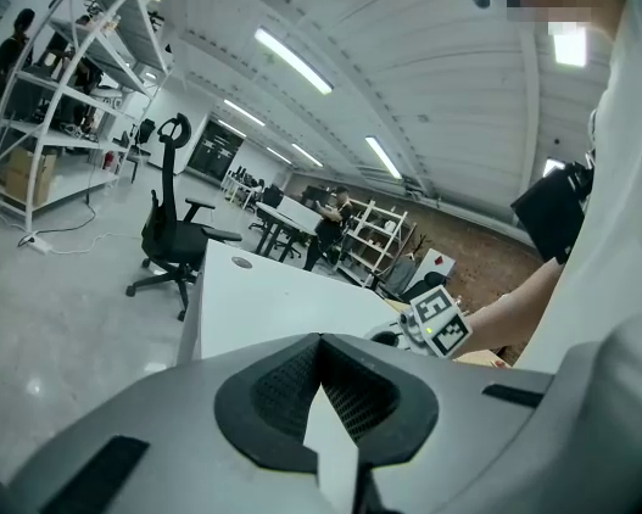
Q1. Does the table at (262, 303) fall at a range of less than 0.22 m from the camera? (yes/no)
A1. no

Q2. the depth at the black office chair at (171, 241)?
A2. The camera sees the black office chair at (171, 241) at a depth of 0.82 m.

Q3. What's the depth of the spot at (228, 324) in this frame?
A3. The camera sees the spot at (228, 324) at a depth of 0.25 m.

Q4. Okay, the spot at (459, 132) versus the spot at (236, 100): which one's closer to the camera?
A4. Looking at the spot at (459, 132) and the spot at (236, 100), what sits nearer the lens is the spot at (459, 132).

